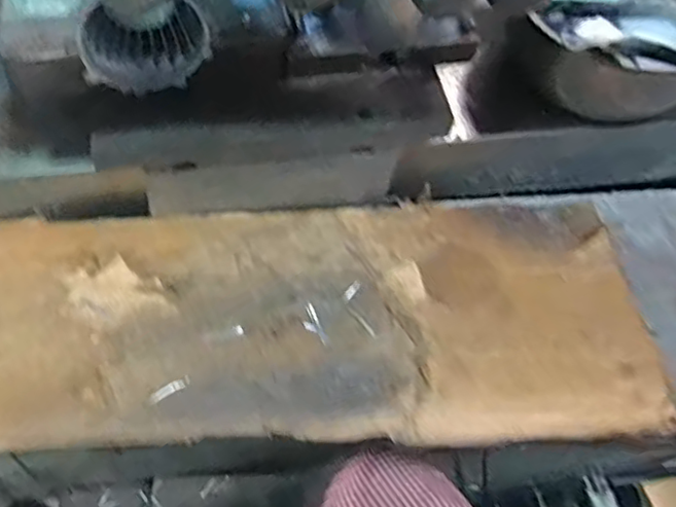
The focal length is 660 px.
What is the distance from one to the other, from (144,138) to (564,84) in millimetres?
346

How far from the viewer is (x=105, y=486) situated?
1.162 m

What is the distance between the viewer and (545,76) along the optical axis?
1.949 ft

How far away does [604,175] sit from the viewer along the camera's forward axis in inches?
27.58

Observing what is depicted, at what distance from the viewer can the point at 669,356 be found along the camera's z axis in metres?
0.559

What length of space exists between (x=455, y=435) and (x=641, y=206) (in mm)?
288

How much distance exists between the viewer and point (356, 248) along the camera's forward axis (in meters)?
0.576

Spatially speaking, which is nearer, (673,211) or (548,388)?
(548,388)

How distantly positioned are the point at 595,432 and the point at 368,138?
0.275 m

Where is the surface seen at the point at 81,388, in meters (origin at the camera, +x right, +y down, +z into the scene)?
(-0.192, 0.101, 0.467)

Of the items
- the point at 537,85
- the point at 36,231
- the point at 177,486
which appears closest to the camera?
the point at 36,231

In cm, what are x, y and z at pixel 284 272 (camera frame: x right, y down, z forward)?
(-4.7, 1.6, 55.5)

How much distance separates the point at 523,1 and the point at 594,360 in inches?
11.98

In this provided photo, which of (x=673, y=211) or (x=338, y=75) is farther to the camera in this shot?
(x=673, y=211)

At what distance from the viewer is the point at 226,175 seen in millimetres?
544

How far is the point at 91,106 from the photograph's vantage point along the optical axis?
1.721 ft

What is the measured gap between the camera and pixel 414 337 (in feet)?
1.756

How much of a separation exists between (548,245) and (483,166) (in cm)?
9.6

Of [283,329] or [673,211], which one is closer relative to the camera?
[283,329]

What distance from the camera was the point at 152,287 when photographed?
1.737 feet

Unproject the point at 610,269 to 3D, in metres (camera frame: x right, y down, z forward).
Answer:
(0.220, 0.015, 0.597)

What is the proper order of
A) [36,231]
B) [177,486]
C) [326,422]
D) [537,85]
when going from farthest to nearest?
[177,486] > [537,85] > [36,231] > [326,422]

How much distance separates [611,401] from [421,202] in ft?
0.732
